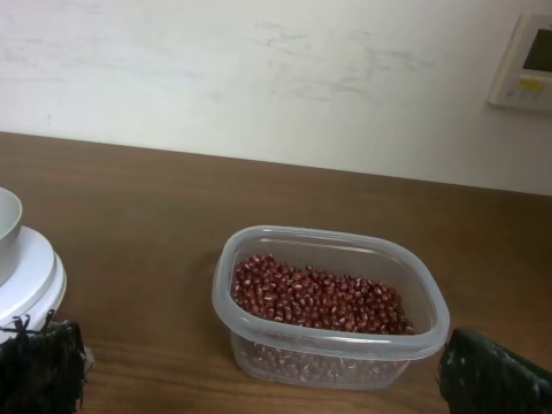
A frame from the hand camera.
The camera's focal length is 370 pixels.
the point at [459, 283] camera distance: 41 cm
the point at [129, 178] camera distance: 51 cm
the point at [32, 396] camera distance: 7 cm
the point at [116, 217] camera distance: 43 cm
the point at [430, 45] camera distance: 54 cm
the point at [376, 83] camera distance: 56 cm
